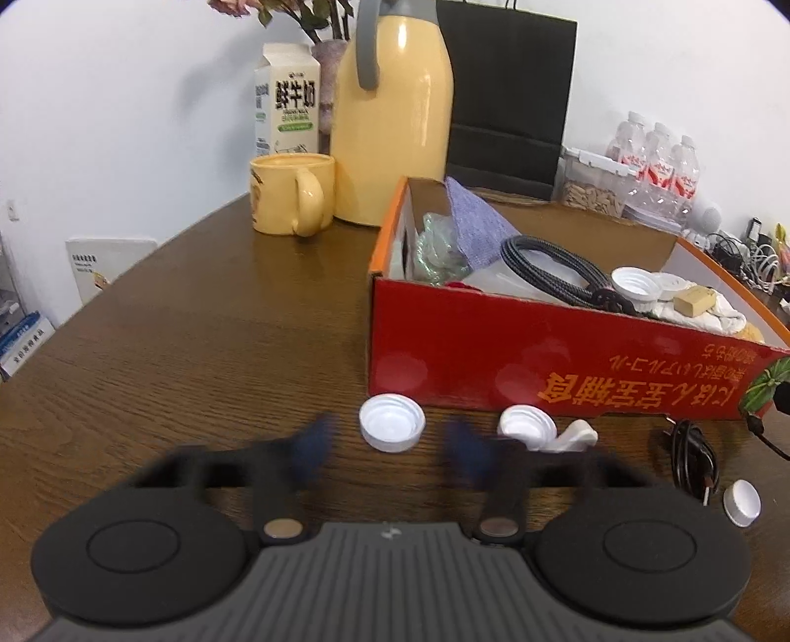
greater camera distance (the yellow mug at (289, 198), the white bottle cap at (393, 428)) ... yellow mug
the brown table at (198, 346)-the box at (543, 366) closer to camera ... box
